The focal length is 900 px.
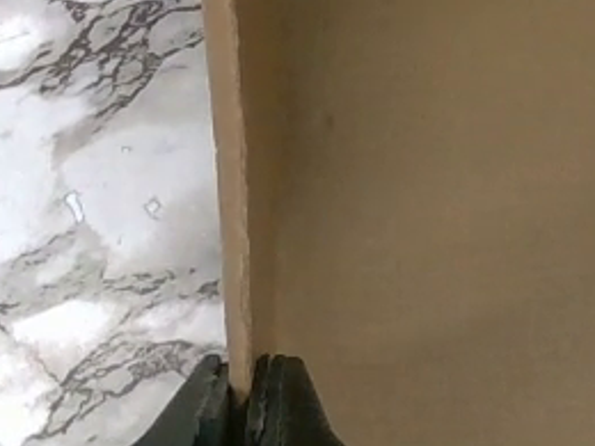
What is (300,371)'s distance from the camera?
134mm

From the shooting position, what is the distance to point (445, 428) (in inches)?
7.34

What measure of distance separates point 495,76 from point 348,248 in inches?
1.88

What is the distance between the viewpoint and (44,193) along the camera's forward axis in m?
0.20

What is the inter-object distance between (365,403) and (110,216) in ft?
0.22

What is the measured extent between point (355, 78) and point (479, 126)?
0.03 metres

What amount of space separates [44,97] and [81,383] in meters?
0.06

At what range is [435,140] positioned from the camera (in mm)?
191

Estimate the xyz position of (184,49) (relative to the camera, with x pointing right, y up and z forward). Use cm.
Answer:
(-2.5, 3.8, 20.0)

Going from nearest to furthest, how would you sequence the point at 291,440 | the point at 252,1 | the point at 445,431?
the point at 291,440
the point at 252,1
the point at 445,431

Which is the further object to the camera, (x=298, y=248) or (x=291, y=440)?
(x=298, y=248)

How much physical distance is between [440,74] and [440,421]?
0.240 ft

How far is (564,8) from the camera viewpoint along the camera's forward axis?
192 millimetres

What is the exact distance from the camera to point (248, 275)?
133 millimetres

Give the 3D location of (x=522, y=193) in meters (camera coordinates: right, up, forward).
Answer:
(0.047, 0.006, 0.190)

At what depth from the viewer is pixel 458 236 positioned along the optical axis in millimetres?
189

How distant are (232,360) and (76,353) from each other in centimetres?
7.7

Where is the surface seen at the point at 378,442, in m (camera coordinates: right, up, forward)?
(0.017, -0.046, 0.187)

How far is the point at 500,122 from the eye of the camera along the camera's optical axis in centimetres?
19.1

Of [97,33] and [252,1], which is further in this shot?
[97,33]

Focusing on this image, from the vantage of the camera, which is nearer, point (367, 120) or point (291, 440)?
point (291, 440)

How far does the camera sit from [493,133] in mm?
191

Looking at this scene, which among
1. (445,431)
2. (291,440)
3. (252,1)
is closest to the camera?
(291,440)
